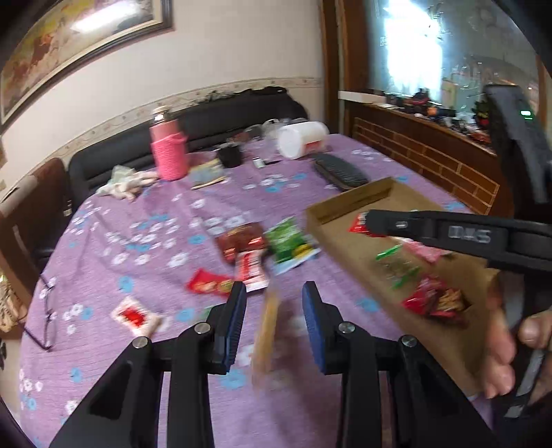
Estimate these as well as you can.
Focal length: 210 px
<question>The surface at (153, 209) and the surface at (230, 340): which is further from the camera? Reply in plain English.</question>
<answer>The more distant is the surface at (153, 209).</answer>
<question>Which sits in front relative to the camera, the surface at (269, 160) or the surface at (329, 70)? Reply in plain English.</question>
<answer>The surface at (269, 160) is closer.</answer>
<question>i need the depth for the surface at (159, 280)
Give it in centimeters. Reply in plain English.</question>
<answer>Approximately 24.1cm.</answer>
